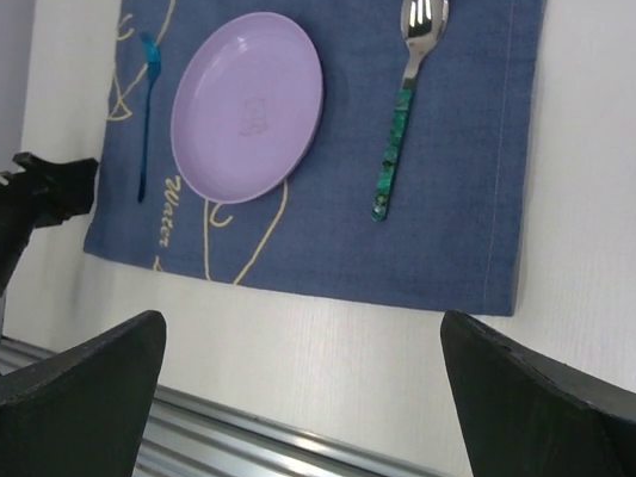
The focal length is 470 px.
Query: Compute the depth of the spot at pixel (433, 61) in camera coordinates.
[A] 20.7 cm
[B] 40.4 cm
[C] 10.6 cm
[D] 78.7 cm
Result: B
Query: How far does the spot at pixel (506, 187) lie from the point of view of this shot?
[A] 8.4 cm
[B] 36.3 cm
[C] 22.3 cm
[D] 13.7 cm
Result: B
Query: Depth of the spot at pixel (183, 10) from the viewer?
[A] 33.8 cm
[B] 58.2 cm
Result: B
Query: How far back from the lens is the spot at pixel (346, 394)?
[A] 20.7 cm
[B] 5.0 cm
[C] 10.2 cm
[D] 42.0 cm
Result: D
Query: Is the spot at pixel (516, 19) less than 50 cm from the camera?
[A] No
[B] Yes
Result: B
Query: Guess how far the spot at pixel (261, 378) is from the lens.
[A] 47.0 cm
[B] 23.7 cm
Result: A
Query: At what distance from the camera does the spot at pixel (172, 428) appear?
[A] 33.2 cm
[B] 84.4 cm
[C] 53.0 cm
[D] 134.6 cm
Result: C
